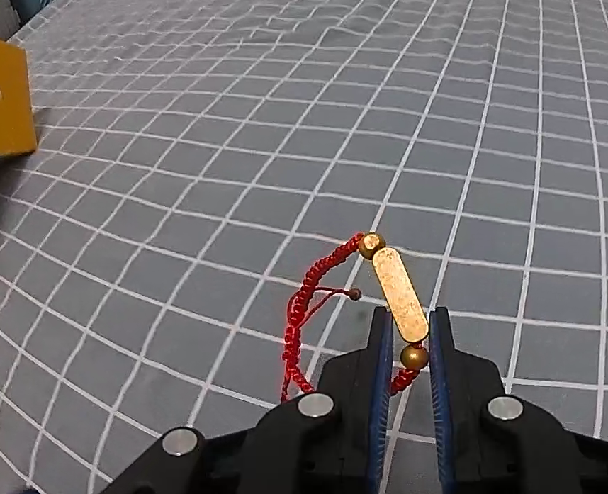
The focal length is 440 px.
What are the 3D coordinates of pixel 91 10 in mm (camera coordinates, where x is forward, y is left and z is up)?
(710, 460, 443)

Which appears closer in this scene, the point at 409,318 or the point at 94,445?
the point at 409,318

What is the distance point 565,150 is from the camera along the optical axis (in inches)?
11.68

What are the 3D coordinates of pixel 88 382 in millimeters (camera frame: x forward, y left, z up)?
(237, 137, -82)

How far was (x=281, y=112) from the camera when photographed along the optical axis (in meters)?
0.380

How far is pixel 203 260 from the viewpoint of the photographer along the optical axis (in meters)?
0.283

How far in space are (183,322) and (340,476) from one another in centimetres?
20.2

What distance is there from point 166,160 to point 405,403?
275 millimetres

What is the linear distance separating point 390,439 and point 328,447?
0.134 m

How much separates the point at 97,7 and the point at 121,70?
0.370 meters

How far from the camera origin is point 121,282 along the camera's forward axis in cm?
28.3

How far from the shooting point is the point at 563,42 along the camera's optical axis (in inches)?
16.04

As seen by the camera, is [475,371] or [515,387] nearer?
[475,371]

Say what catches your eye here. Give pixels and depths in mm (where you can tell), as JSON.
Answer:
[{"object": "flat oblong gold plate", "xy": [399, 295], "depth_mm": 121}, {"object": "red cord bracelet", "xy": [331, 312]}]

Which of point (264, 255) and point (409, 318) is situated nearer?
point (409, 318)

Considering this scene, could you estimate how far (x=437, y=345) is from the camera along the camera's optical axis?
0.101 metres

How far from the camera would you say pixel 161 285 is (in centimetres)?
27.5

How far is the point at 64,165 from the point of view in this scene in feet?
1.269
